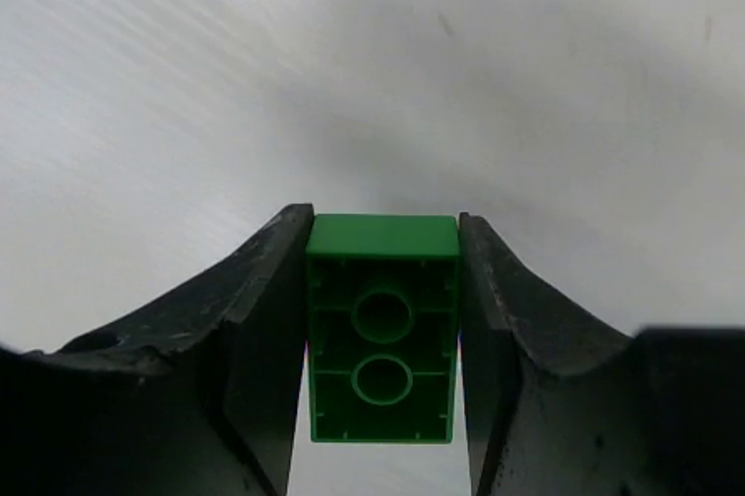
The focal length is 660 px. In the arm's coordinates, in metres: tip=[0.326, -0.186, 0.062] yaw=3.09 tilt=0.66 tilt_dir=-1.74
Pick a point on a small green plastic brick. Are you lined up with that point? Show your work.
Small green plastic brick: at (383, 273)
Going straight down, the gripper lands at: (384, 228)
Error right in the image ≈ -0.001 m
Error up in the image ≈ -0.003 m
Image right, in the arm's axes = (cos(yaw), sin(yaw)) = (cos(3.09), sin(3.09)) = (-0.999, 0.052)
Image up, in the arm's axes = (-sin(yaw), cos(yaw)) = (-0.052, -0.999)
Move = error right * image right + error up * image up = -0.001 * (-0.999, 0.052) + (-0.003) * (-0.052, -0.999) = (0.001, 0.003) m
Goal = tip + move = (0.326, -0.186) + (0.001, 0.003) = (0.327, -0.183) m
Distance to move = sqrt(0.001^2 + 0.003^2) = 0.003 m
Lined up (within 0.02 m)? 0.003 < 0.02, so yes
